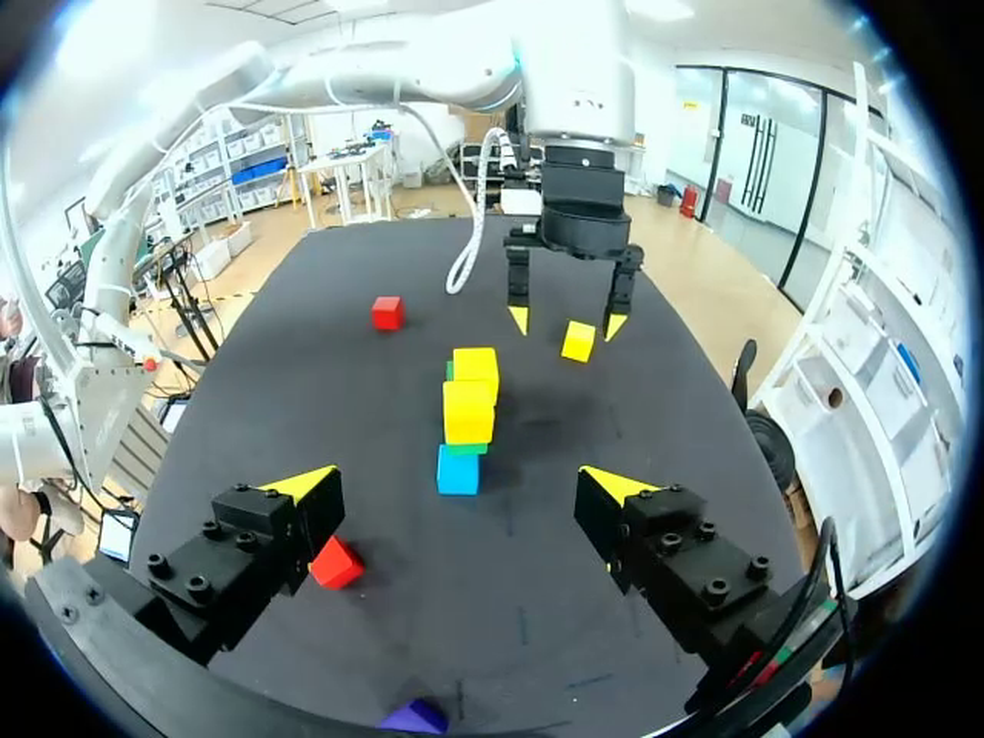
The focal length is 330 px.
How far should the jaws open to grab the end blue cube seen at [455, 469]?
The width across the end blue cube seen at [455, 469] works out to 1.2 in.
